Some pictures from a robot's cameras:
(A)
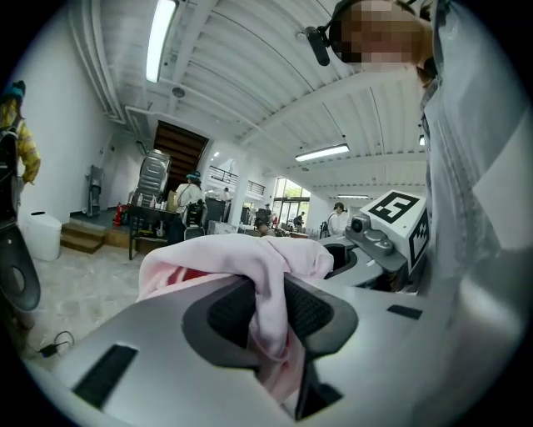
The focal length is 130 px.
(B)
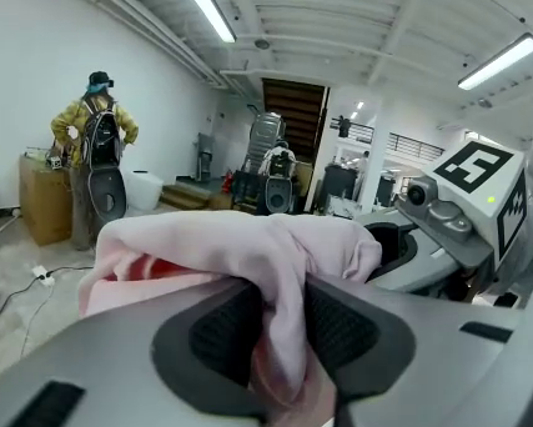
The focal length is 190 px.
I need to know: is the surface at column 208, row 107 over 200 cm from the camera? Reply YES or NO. YES.
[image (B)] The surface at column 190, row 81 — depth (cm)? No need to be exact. 299 cm.
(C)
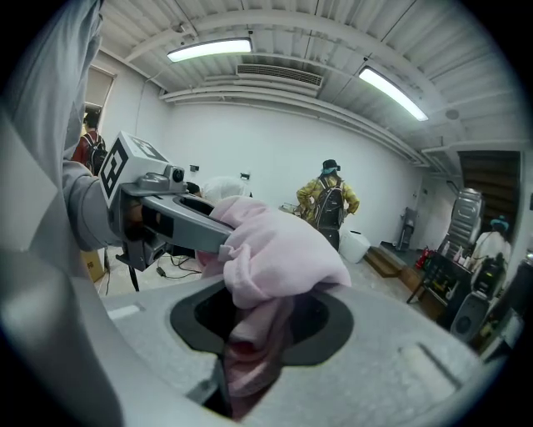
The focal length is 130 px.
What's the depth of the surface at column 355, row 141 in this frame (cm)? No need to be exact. 199 cm.
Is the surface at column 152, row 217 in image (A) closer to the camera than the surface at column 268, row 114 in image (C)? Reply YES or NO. YES.
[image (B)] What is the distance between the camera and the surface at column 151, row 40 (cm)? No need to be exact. 178 cm.
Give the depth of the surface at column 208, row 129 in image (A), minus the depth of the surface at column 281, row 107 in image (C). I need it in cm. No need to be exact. 33 cm.
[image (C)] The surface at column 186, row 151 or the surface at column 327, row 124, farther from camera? The surface at column 186, row 151.
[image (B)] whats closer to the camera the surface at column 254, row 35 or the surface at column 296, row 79 The surface at column 254, row 35.
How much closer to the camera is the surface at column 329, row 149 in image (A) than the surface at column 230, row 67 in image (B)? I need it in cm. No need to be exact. 86 cm.
